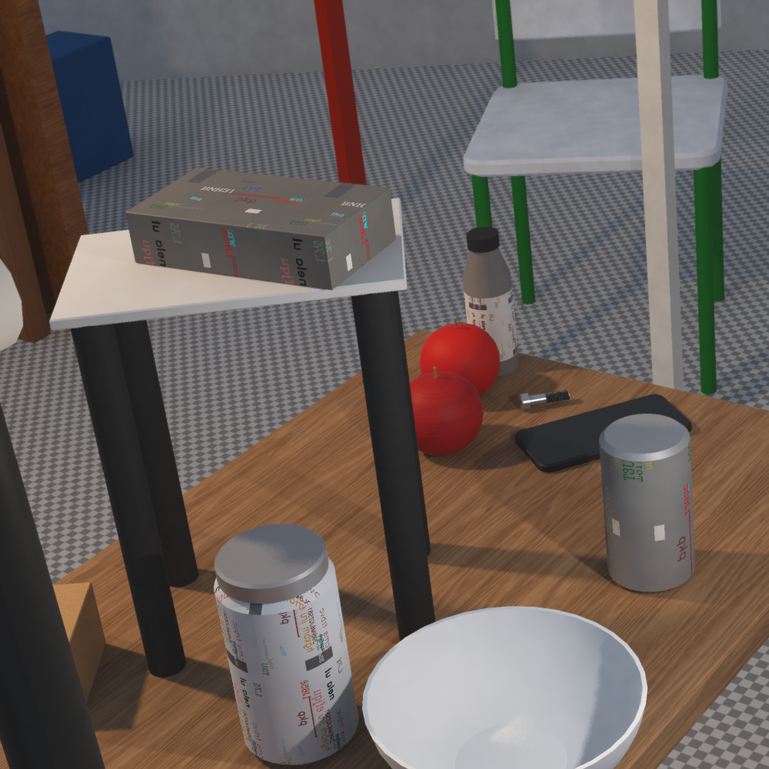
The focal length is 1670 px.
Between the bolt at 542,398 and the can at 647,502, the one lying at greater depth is the bolt.
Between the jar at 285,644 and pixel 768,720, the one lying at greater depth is pixel 768,720.
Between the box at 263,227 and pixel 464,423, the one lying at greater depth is pixel 464,423.
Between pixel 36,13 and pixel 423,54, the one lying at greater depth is pixel 423,54.
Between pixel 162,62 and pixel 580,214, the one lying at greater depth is pixel 162,62.
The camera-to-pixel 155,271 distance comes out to 3.8ft.
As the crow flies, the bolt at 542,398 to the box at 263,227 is 1.6ft.
